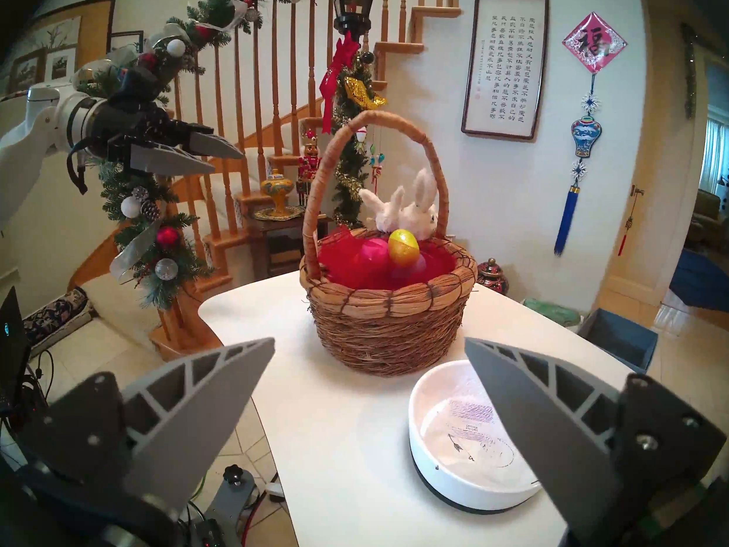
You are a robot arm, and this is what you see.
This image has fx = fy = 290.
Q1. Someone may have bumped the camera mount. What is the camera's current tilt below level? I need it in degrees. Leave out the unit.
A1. 26

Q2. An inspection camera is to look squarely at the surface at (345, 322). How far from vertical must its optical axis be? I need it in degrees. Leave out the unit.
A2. 74

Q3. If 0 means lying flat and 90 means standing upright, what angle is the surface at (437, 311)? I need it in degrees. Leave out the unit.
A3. 76

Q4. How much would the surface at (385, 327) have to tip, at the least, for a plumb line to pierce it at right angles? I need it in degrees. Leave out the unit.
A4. 80

